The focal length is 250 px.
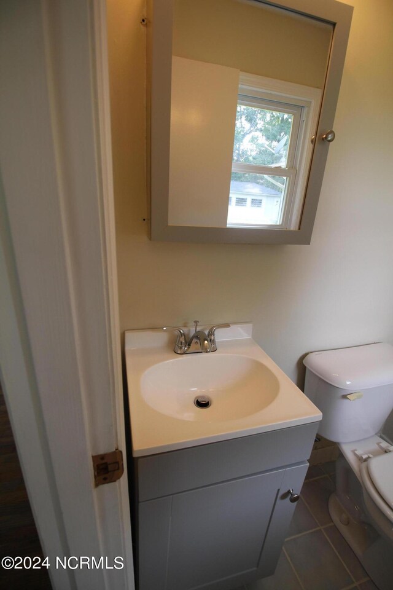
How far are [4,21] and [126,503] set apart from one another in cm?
74

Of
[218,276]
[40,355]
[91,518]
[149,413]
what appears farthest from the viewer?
[218,276]

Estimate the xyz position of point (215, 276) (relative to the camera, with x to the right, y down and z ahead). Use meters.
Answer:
(0.08, -0.07, 1.01)

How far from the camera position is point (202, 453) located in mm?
659

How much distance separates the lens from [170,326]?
3.35 feet

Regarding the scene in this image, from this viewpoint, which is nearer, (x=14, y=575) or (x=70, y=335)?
(x=70, y=335)

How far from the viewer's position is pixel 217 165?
830mm

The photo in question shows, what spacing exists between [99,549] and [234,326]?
2.55 ft

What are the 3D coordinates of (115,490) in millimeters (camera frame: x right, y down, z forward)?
(-146, 353, 460)

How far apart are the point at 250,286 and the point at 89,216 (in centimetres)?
84

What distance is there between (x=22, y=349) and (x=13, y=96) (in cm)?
28

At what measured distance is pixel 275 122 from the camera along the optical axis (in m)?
0.85

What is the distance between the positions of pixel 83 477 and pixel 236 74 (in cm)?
108

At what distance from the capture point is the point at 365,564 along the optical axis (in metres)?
1.12

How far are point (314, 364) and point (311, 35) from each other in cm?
119

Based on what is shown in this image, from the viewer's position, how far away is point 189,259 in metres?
0.95

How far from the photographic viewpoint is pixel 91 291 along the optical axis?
0.33 meters

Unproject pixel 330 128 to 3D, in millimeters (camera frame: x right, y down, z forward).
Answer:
(447, -556, 850)

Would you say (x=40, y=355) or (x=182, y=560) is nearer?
(x=40, y=355)

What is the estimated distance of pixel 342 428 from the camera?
115cm

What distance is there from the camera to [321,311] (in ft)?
3.94

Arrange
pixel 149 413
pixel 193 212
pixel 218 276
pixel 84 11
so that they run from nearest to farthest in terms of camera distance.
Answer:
pixel 84 11
pixel 149 413
pixel 193 212
pixel 218 276

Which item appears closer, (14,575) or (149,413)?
(149,413)
